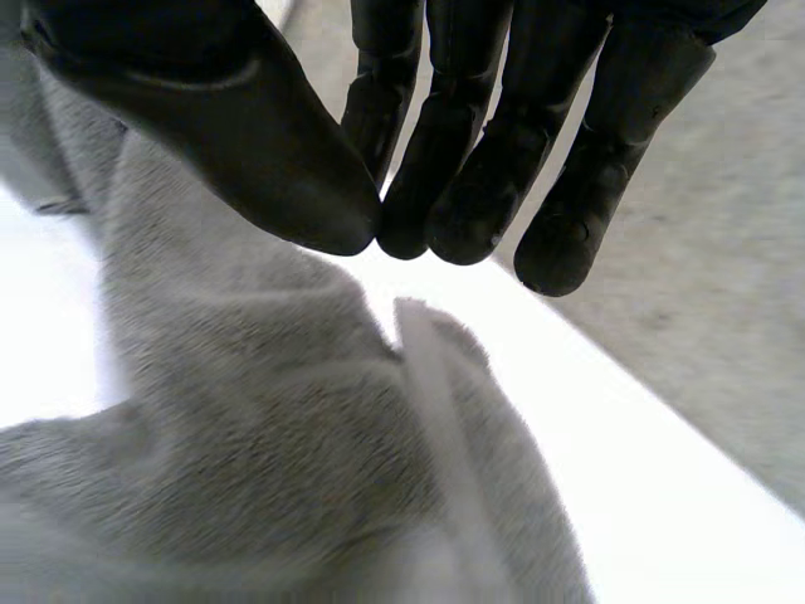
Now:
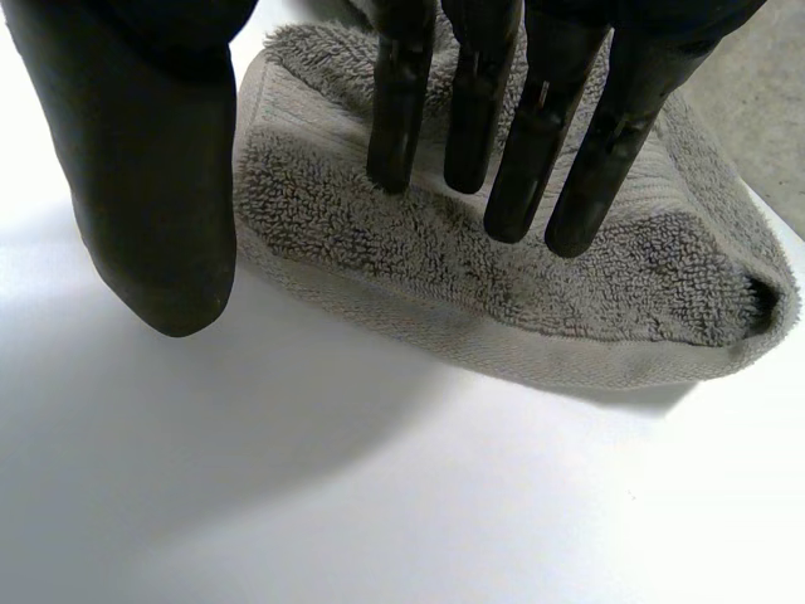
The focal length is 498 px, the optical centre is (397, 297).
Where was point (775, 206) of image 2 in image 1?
[629, 368]
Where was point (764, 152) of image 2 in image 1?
[608, 320]
